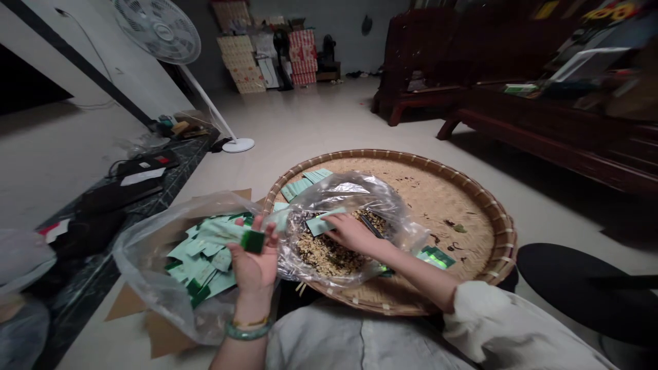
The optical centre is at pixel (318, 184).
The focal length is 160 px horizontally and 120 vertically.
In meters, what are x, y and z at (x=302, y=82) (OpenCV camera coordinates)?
(-0.380, -3.327, 3.927)

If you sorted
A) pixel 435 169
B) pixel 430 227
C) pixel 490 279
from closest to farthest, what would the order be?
pixel 490 279, pixel 430 227, pixel 435 169

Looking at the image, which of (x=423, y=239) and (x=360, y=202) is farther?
(x=360, y=202)

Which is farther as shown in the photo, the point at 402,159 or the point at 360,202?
the point at 402,159

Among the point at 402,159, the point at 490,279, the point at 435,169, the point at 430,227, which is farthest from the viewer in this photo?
the point at 402,159

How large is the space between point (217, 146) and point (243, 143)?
28.1 centimetres

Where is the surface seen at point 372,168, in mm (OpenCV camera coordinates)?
(240, -94, 705)

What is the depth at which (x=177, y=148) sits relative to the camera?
5.491 ft

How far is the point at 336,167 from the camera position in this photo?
0.73 m

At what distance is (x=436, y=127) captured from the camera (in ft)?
5.65

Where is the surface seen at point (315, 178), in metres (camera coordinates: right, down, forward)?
(-0.008, -0.032, 0.649)

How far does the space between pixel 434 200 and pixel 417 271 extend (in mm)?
374

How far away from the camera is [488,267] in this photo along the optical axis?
0.34m

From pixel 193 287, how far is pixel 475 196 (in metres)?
0.88

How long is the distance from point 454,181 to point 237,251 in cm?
68.6

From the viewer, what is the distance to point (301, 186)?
1.981 feet

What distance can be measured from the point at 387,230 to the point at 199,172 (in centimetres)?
172.9

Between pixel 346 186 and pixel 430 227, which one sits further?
pixel 430 227

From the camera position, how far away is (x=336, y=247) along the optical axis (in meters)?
0.39

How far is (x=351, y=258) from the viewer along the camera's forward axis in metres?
0.38

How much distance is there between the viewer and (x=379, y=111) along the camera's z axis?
2086 millimetres

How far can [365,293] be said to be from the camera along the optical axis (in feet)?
1.15

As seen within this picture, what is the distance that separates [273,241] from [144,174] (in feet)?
5.36
